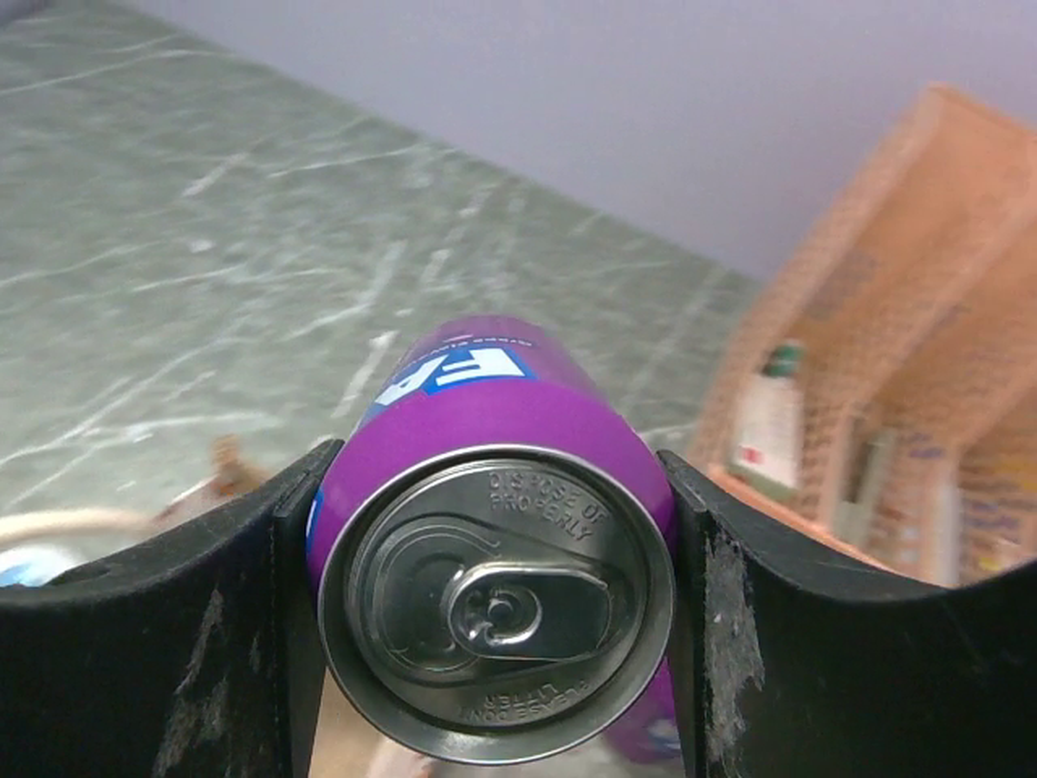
What is the distance between the camera and the can near 491,525? (Unit: cm) Format: JSON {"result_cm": 9.8}
How far should the jaws open to grab the can near 491,525? (Unit: cm) Format: JSON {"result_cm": 6.5}
